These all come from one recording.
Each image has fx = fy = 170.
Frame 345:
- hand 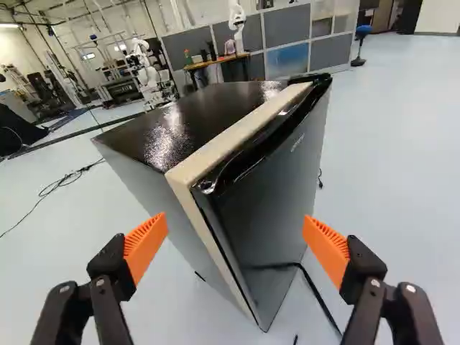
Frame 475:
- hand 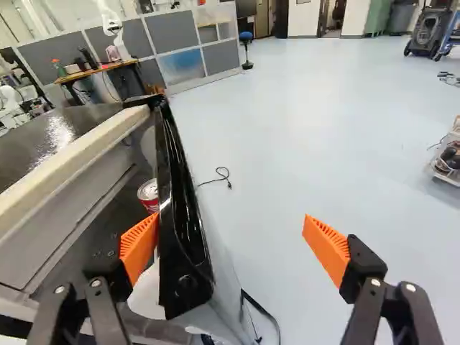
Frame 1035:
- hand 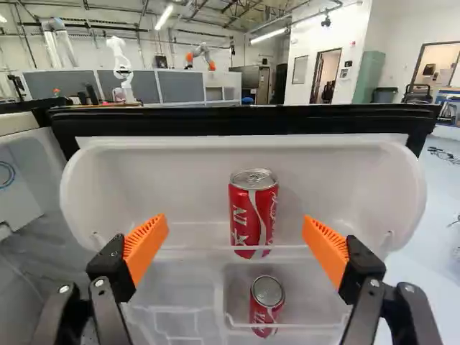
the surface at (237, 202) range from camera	183 millimetres
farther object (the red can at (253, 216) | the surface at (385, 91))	the surface at (385, 91)
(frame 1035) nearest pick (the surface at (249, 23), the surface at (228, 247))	the surface at (228, 247)
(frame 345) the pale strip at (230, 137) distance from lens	273 millimetres
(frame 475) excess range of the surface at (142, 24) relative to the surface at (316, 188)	1386 millimetres
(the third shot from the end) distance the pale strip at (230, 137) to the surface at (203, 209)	121 millimetres
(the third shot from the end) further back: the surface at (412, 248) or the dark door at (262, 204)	the surface at (412, 248)
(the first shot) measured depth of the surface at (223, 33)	2781 millimetres
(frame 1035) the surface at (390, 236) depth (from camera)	192 millimetres
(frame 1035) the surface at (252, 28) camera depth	7216 millimetres
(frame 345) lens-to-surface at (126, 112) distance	4128 millimetres
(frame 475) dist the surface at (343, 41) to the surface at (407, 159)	5743 millimetres
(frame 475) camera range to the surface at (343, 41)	5016 millimetres
